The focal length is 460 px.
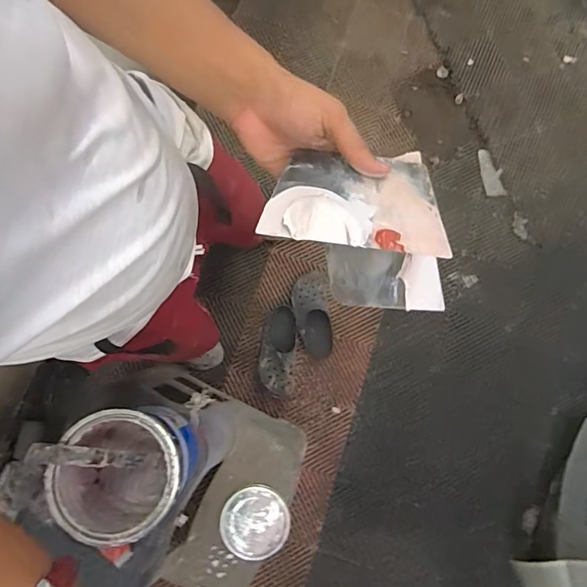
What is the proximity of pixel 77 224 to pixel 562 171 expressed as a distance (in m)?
1.716

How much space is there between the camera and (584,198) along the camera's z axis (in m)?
1.558

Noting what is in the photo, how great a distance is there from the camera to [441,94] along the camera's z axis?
1.646 meters

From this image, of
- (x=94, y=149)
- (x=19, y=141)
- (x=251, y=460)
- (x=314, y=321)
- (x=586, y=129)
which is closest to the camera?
(x=19, y=141)

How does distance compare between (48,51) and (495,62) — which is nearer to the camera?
(48,51)

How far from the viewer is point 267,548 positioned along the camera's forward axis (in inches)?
40.80

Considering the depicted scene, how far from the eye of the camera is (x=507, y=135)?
1612 mm

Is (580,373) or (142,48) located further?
(580,373)

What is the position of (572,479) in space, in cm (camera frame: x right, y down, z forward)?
(74.5, 49.7, 122.4)

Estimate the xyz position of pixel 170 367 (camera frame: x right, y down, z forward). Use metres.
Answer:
(-0.353, 0.213, 1.317)

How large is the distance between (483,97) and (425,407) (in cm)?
108.8

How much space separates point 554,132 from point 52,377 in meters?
1.930

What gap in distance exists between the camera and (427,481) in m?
1.406

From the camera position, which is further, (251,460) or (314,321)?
(314,321)

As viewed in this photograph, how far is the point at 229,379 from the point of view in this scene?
4.613 feet

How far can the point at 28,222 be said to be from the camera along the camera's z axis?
270 mm

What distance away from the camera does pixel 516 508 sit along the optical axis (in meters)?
1.355

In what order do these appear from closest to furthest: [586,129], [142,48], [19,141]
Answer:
[19,141], [142,48], [586,129]

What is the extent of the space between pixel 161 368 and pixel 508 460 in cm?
108.0

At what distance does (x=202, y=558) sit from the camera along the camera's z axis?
40.30 inches

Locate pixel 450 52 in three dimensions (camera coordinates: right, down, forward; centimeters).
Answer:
(56.9, -87.0, 165.9)

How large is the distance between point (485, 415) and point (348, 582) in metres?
0.645

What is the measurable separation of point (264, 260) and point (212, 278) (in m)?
0.178
